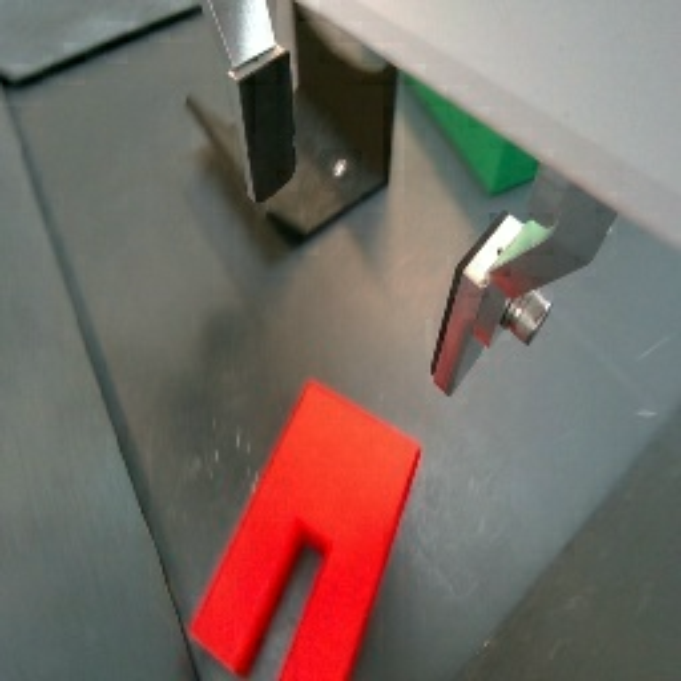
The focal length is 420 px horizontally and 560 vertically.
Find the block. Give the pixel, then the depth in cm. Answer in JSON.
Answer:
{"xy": [307, 536], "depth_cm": 19.0}

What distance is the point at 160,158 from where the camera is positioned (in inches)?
13.41

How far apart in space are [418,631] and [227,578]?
8.7 cm

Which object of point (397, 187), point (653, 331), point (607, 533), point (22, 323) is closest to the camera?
point (607, 533)

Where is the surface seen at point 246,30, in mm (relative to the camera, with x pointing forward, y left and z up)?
(152, 32, 86)

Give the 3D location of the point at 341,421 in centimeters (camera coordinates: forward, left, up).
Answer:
(20.7, -0.4, -3.0)

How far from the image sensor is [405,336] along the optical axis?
0.26 meters

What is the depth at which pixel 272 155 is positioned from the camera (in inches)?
6.99

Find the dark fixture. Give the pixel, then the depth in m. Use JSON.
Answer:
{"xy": [317, 155], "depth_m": 0.325}

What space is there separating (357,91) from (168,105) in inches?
7.33

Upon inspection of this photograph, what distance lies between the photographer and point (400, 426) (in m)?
0.23

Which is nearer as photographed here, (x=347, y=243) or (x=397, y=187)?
(x=347, y=243)

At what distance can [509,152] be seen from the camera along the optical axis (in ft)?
0.95

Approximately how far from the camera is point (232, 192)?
12.58 inches

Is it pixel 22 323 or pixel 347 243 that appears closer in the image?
pixel 22 323

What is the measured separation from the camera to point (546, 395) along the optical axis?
23.7 centimetres

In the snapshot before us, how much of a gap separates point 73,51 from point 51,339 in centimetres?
28.5

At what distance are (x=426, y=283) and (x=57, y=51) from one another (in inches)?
15.52

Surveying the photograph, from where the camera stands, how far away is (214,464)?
22.4cm
